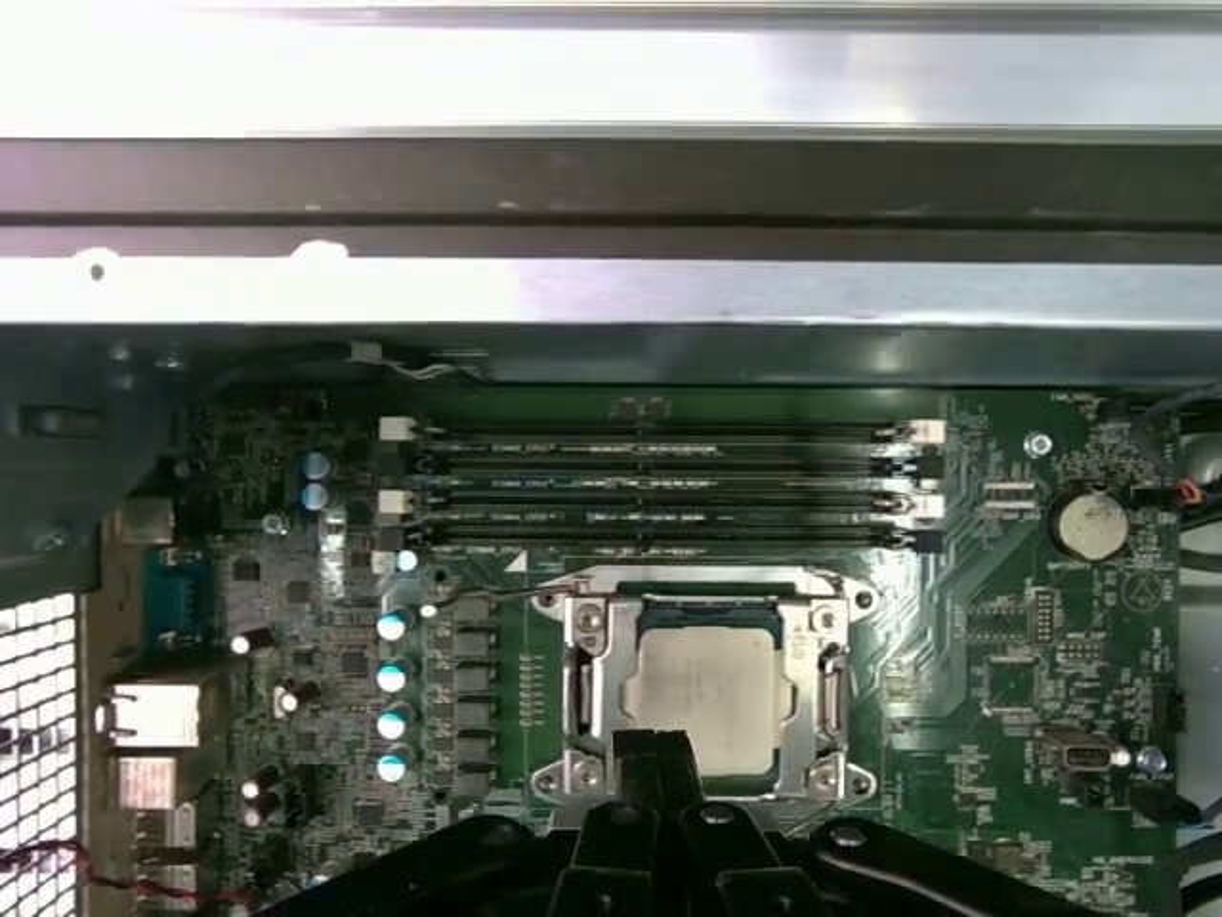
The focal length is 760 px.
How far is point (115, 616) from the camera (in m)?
0.202
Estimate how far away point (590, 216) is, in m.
0.075
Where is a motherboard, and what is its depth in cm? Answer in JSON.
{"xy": [898, 606], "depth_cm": 22.6}
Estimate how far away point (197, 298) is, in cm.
7.7
